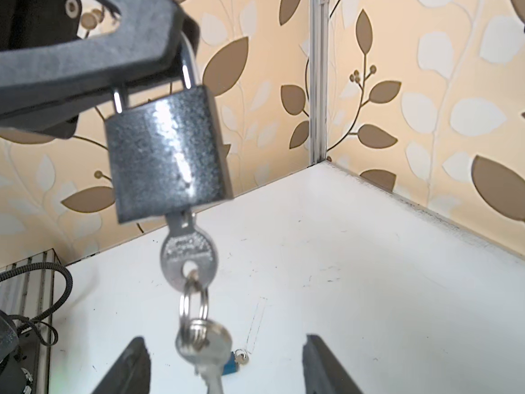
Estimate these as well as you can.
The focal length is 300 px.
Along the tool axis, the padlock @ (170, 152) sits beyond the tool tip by 0.4 in.
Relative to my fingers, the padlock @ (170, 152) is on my left.
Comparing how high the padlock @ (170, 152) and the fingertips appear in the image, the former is higher.
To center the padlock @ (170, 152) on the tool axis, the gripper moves 0.5 in to the left and 2.3 in up.
